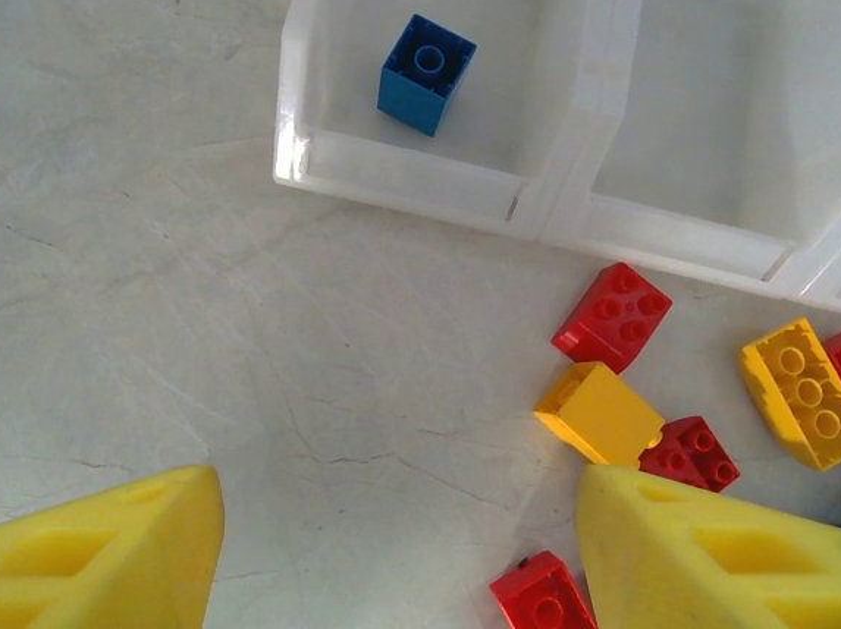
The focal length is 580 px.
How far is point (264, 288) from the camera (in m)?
0.27
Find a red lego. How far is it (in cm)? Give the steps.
Location: (620, 310)
Opposite edges: (584, 361), (643, 279)
Span in the image = sqrt((643 - 584)**2 + (361 - 279)**2) = 101 px
Actual span ~ 4.7 cm
Depth = focal length * actual span / span in the image = 580 * 4.7 / 101 = 27.0 cm
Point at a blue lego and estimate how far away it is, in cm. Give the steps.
Location: (424, 68)
Opposite edges: (399, 119), (444, 30)
Span in the image = sqrt((444 - 399)**2 + (119 - 30)**2) = 100 px
Actual span ~ 4.5 cm
Depth = focal length * actual span / span in the image = 580 * 4.5 / 100 = 26.1 cm
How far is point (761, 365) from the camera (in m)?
0.26
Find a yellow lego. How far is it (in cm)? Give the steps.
Location: (800, 393)
Opposite edges: (767, 336), (839, 462)
Span in the image = sqrt((839 - 767)**2 + (462 - 336)**2) = 145 px
Actual span ~ 6.4 cm
Depth = focal length * actual span / span in the image = 580 * 6.4 / 145 = 25.6 cm
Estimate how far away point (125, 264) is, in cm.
26.8
